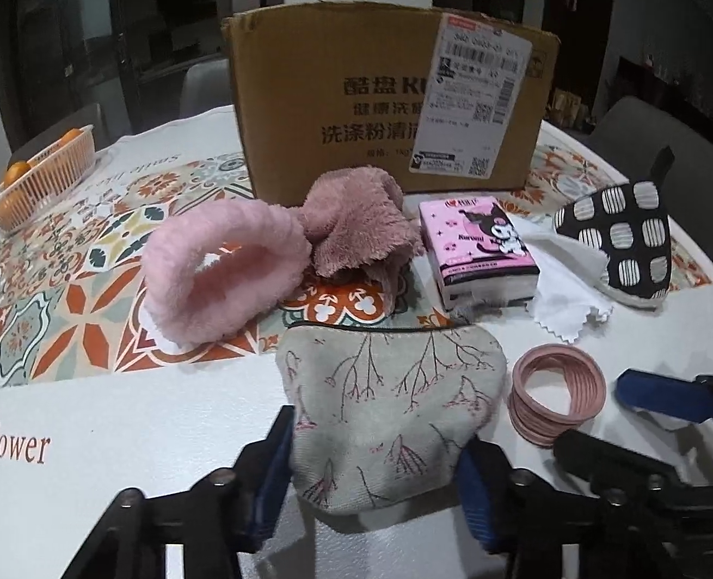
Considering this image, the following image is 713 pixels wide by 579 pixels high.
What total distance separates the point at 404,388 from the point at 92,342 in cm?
18.9

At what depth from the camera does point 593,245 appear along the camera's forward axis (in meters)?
0.182

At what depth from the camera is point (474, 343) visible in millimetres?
136

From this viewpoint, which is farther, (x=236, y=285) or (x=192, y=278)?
(x=236, y=285)

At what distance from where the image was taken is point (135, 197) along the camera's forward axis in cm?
29.7

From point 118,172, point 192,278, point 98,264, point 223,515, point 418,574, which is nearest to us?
point 223,515

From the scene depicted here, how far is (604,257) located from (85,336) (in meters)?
0.327

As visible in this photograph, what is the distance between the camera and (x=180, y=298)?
13.3cm

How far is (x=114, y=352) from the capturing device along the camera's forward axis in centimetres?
15.6

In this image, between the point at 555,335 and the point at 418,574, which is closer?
the point at 418,574

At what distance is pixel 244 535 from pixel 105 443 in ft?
0.381

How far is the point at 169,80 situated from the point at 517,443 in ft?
10.984

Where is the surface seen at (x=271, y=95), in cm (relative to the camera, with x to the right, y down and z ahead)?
(-5.3, -12.2, 17.9)

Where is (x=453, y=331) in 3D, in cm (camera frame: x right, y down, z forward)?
(4.3, 1.8, 14.4)

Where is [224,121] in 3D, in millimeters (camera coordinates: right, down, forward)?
(-215, -280, 470)

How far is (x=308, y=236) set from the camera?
0.576 feet

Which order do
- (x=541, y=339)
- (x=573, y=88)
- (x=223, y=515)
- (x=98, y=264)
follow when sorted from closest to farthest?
(x=223, y=515) < (x=541, y=339) < (x=98, y=264) < (x=573, y=88)

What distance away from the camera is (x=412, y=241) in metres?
0.132

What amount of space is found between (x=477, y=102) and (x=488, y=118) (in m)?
0.018

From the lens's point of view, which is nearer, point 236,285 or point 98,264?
point 236,285

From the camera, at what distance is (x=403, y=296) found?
0.179 metres

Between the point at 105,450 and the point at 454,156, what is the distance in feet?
0.957

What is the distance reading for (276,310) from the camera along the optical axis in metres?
0.173
